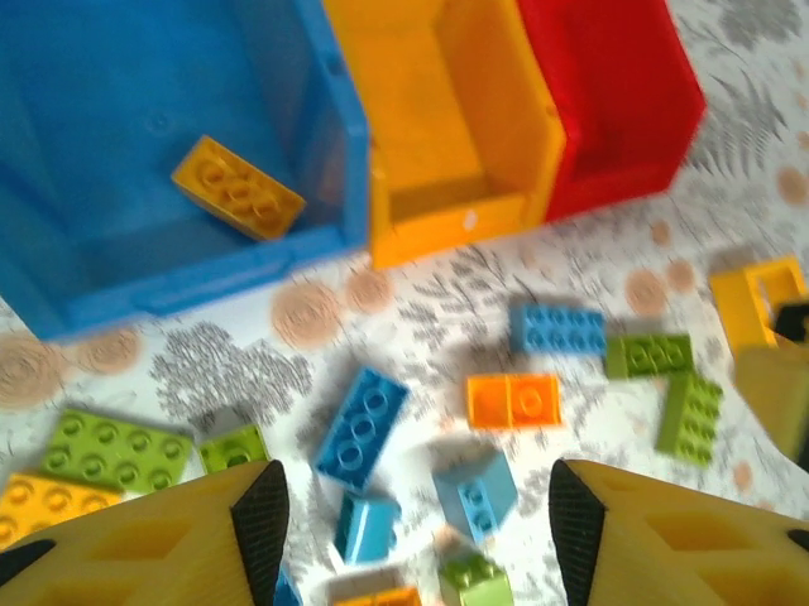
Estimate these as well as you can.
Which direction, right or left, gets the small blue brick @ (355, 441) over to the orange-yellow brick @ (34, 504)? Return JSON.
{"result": "left"}

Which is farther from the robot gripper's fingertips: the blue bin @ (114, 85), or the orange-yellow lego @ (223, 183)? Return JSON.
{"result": "blue bin"}

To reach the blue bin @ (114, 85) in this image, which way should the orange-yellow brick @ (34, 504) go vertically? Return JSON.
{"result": "up"}

